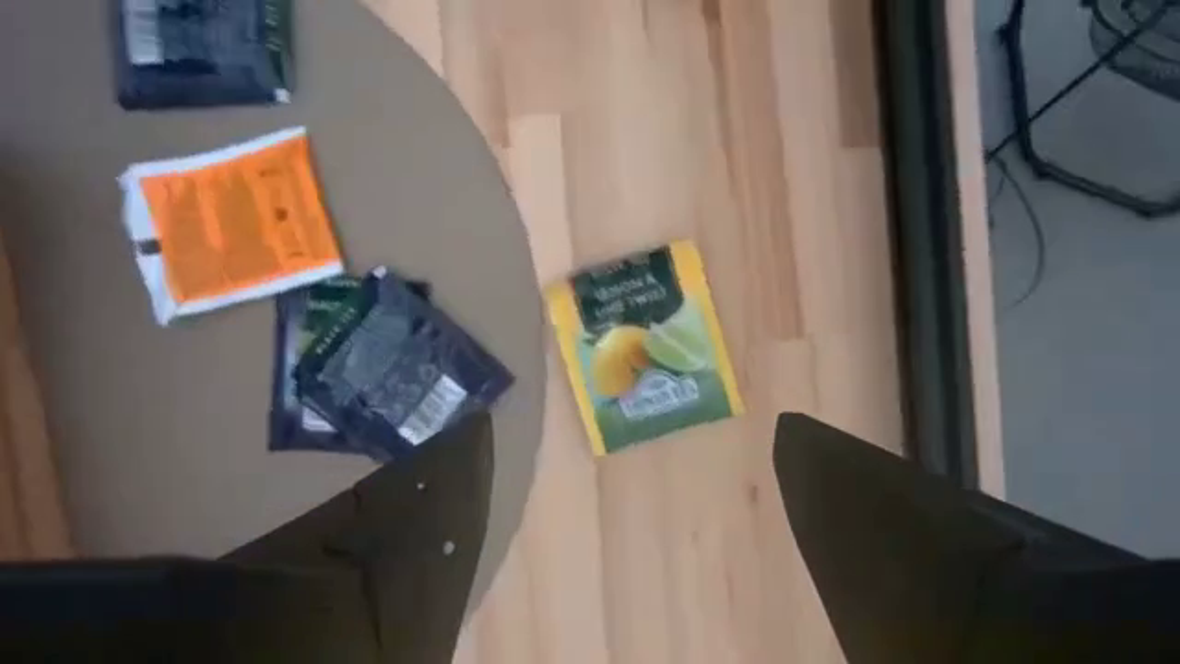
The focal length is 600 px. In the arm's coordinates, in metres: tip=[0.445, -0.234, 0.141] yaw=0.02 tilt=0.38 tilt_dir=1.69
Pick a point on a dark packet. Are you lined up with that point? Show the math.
Dark packet: pixel (395, 375)
Spot straight below the gripper: (624, 387)
Error right in the picture ≈ -0.094 m
Error up in the picture ≈ 0.005 m
Picture right, in the arm's axes = (cos(yaw), sin(yaw)) = (cos(0.02), sin(0.02)) = (1.000, 0.020)
Picture up, in the arm's axes = (-sin(yaw), cos(yaw)) = (-0.020, 1.000)
Move = error right * picture right + error up * picture up = -0.094 * (1.000, 0.020) + 0.005 * (-0.020, 1.000) = (-0.094, 0.003) m
New position = tip + move = (0.445, -0.234) + (-0.094, 0.003) = (0.351, -0.231) m
Distance to move = sqrt((-0.094)^2 + 0.003^2) = 0.094 m
Lined up (within 0.02 m)? 0.094 >= 0.02, so no
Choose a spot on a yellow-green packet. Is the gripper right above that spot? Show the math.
Yellow-green packet: pixel (633, 314)
Spot straight below the gripper: (624, 387)
Error right in the picture ≈ 0.004 m
Error up in the picture ≈ 0.031 m
Picture right, in the arm's axes = (cos(yaw), sin(yaw)) = (cos(0.02), sin(0.02)) = (1.000, 0.020)
Picture up, in the arm's axes = (-sin(yaw), cos(yaw)) = (-0.020, 1.000)
Move = error right * picture right + error up * picture up = 0.004 * (1.000, 0.020) + 0.031 * (-0.020, 1.000) = (0.003, 0.031) m
New position = tip + move = (0.445, -0.234) + (0.003, 0.031) = (0.448, -0.203) m
Distance to move = sqrt(0.003^2 + 0.031^2) = 0.031 m
Lined up (within 0.02 m)? 0.031 >= 0.02, so no
